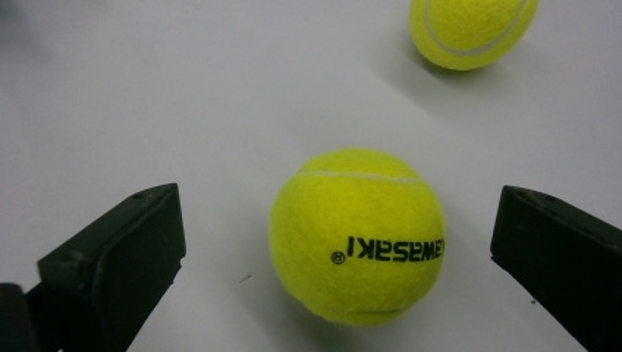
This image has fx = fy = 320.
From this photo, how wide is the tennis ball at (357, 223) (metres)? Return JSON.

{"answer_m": 0.058}

